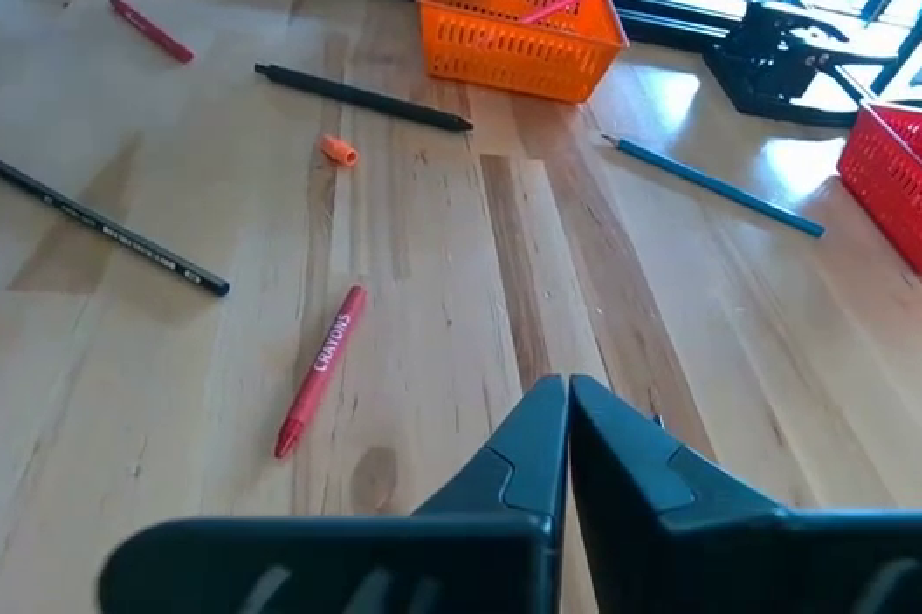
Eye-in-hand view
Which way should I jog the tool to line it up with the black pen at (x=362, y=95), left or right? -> Left.
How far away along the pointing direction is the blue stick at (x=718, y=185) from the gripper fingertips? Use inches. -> 12.2 inches.
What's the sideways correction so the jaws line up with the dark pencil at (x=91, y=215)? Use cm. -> Left 20.4 centimetres.
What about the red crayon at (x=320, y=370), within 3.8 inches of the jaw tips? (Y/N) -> N.
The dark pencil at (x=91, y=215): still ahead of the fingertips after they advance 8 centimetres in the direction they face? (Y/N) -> Y.
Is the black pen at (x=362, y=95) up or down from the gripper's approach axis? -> Up.
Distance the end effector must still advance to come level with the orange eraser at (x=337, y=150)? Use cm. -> 23.5 centimetres.
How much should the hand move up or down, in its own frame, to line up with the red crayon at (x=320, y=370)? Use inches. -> Down 2.0 inches.
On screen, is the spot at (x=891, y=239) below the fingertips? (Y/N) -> N.
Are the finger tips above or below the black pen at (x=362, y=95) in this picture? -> Below.
